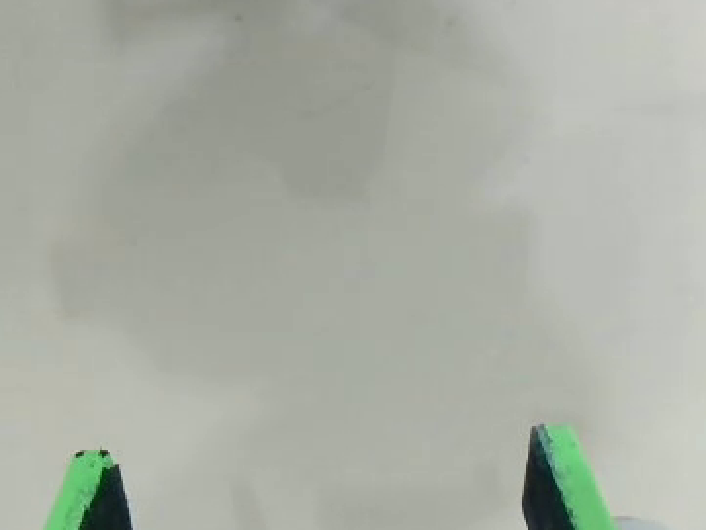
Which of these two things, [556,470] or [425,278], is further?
[425,278]

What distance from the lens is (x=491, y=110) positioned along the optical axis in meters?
0.213

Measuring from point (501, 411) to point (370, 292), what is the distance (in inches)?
2.82

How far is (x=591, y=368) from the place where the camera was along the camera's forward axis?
10.00 inches

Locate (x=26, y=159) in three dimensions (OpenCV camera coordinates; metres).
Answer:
(-0.102, -0.034, 0.205)

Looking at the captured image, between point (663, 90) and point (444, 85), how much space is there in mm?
75

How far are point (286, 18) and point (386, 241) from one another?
0.251 feet

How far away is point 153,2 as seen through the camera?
191 mm

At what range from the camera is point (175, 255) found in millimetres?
223

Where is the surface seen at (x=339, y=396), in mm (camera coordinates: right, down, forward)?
(-5, 46, 249)

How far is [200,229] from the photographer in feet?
0.722

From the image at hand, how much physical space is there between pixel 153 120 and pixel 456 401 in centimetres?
14.4

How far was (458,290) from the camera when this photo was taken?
23.6 centimetres

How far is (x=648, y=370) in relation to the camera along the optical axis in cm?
25.7

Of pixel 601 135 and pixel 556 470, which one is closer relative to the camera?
pixel 556 470

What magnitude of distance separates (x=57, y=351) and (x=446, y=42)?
0.542 feet

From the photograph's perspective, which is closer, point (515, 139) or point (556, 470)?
point (556, 470)

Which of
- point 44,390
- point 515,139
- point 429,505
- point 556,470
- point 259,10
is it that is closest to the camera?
point 556,470

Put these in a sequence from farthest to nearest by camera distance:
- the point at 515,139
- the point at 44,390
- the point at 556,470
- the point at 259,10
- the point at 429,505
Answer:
1. the point at 429,505
2. the point at 44,390
3. the point at 515,139
4. the point at 259,10
5. the point at 556,470

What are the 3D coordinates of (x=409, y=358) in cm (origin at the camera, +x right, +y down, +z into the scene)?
(2.0, 3.3, 24.5)

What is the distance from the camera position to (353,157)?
216 millimetres

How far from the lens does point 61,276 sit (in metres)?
0.222

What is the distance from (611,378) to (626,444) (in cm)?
3.7
